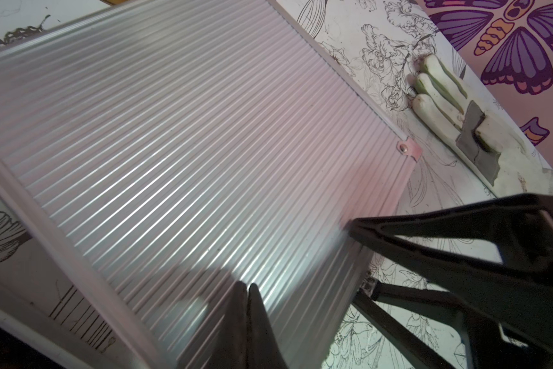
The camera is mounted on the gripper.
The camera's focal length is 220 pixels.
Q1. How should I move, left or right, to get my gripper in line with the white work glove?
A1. right

